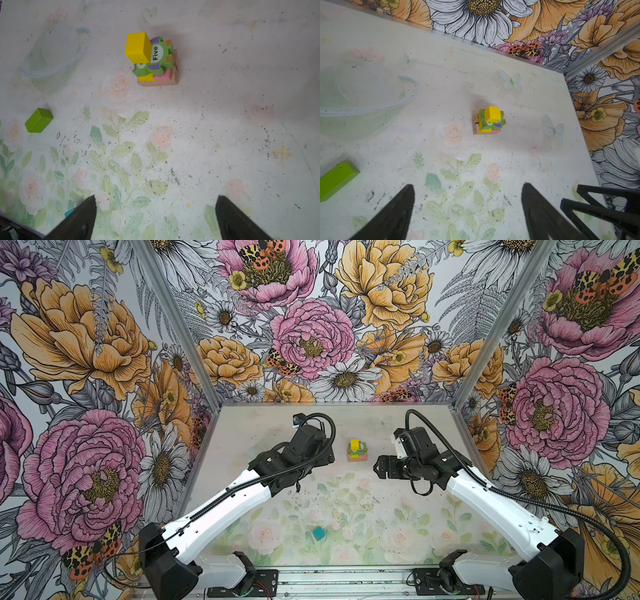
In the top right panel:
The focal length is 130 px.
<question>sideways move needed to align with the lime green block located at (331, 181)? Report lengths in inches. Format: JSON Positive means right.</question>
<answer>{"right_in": -9.3}</answer>
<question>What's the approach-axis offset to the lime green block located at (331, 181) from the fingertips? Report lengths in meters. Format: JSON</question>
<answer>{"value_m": 0.102}</answer>
